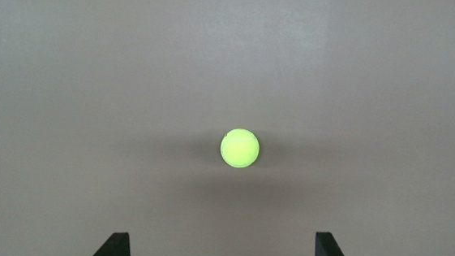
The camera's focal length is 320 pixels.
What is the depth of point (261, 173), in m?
0.57
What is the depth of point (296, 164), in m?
0.57
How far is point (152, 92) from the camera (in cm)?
55.9
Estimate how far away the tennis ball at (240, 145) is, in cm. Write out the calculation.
Real size ~ 5.9 cm
Endpoints: (240, 128), (240, 167)
Size in the image = 167 - 128 = 39 px
Distance = focal length * real size / size in the image = 320 * 5.9 / 39 = 48.4 cm
